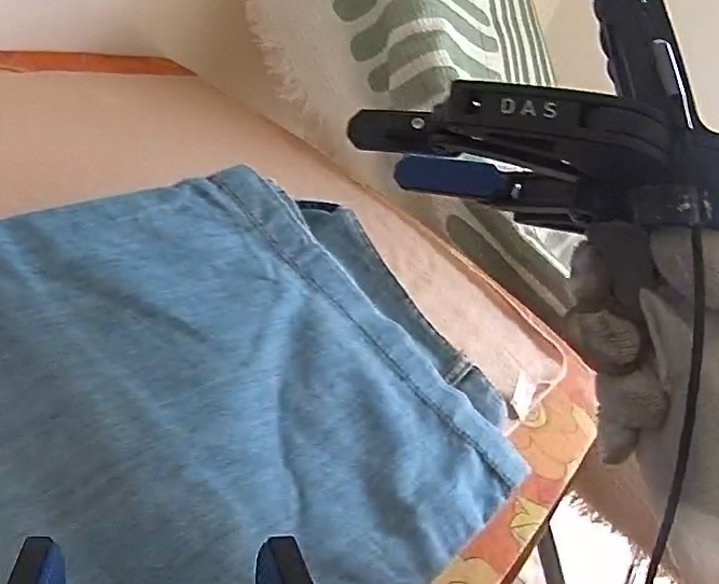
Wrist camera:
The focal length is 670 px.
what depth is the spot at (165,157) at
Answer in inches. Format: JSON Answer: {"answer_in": 20.9}
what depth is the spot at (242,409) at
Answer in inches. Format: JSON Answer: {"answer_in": 11.4}
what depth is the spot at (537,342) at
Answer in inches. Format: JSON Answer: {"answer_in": 22.7}
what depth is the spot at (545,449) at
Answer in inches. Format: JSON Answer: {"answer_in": 16.9}
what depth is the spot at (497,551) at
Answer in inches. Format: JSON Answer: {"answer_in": 12.5}
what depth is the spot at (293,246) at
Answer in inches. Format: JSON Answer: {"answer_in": 15.6}
